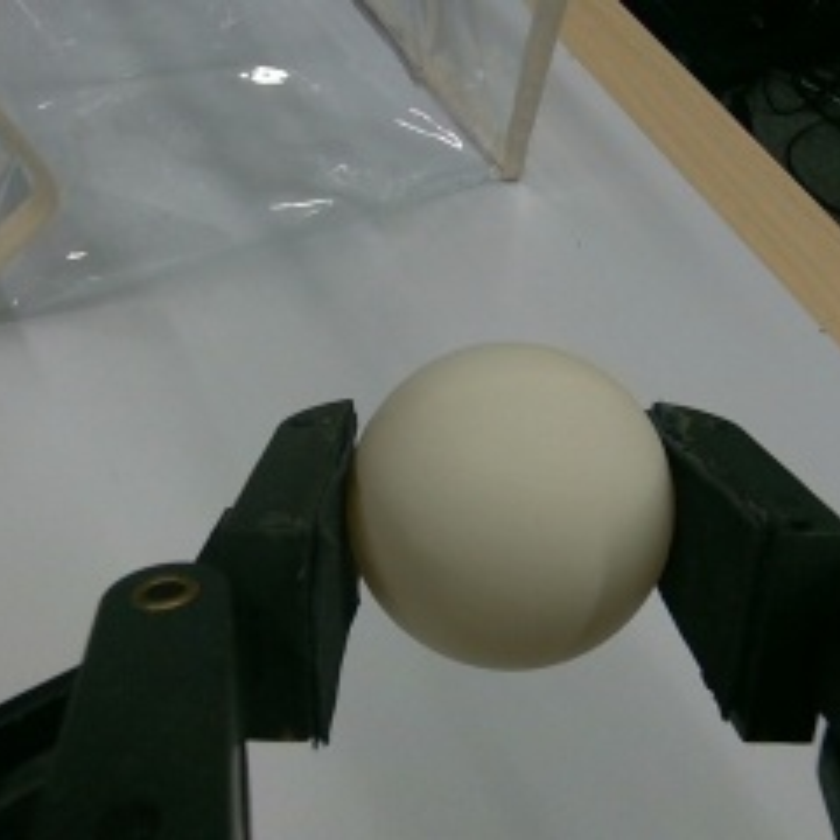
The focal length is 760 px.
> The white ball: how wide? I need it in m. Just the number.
0.04
